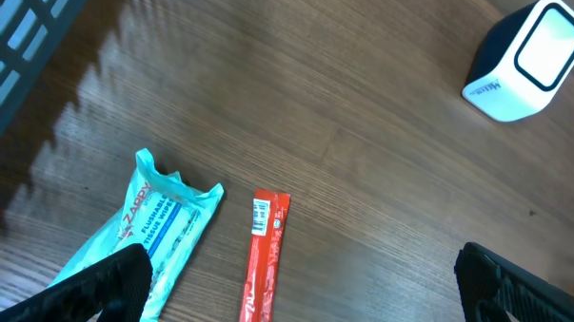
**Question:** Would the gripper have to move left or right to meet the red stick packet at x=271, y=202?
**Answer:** left

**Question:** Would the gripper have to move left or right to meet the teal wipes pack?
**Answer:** left

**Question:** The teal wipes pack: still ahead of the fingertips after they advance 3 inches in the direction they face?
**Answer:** yes

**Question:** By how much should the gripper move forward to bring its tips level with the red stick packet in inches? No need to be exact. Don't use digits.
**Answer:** seven inches

